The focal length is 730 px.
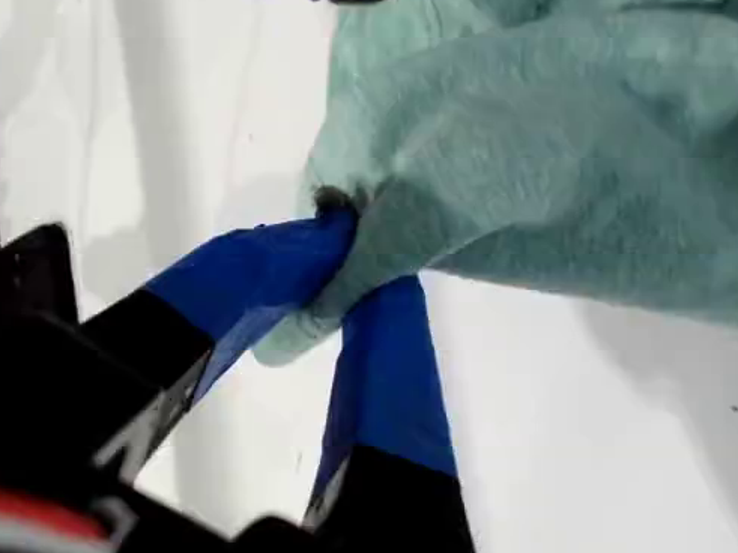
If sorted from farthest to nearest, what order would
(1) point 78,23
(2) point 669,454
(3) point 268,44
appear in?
(1) point 78,23, (3) point 268,44, (2) point 669,454

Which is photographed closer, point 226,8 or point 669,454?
point 669,454

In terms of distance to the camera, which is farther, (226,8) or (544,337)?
(226,8)

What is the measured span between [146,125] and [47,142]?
142mm

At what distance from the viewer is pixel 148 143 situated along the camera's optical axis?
0.43 m

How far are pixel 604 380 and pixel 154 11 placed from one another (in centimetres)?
31.9

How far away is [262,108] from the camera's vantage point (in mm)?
358

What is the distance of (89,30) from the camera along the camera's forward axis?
18.62 inches

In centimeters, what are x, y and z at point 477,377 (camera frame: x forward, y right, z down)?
(28.3, 4.2, 3.9)

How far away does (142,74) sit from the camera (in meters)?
0.43

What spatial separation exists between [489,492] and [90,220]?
33.9 centimetres

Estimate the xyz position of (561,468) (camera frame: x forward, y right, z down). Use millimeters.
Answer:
(260, 68, 68)

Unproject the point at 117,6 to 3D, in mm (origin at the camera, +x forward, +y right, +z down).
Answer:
(445, -149, -160)

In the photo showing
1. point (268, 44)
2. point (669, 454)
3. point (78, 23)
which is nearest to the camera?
point (669, 454)

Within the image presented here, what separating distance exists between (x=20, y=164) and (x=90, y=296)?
13.9cm

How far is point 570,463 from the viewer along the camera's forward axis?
0.26 metres

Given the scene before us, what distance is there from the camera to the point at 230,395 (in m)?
0.43

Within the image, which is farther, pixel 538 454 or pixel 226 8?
pixel 226 8

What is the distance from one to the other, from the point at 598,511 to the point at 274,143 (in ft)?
0.71

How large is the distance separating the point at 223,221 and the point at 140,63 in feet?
0.39

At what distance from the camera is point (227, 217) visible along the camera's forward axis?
1.265ft

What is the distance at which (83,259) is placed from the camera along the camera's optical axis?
51.3 centimetres

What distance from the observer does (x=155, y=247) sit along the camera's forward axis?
0.44m
